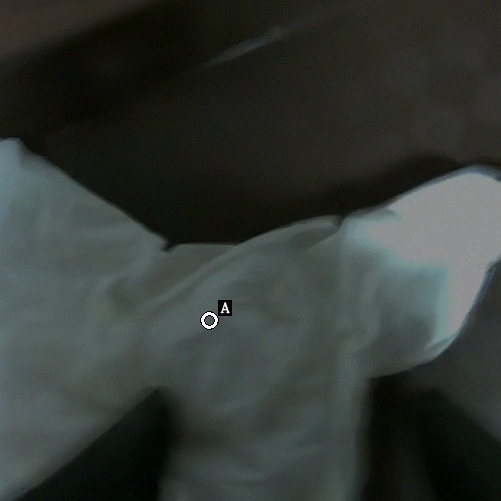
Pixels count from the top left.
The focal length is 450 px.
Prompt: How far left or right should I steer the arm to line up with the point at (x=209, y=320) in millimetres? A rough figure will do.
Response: 17 mm left

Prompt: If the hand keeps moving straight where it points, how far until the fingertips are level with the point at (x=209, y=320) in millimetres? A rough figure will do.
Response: 11 mm

